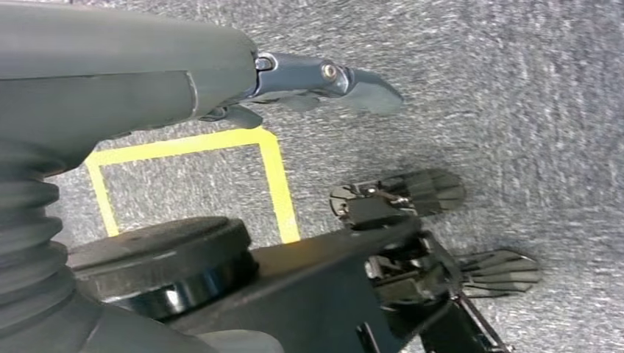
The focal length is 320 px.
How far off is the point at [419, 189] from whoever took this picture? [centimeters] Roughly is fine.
40

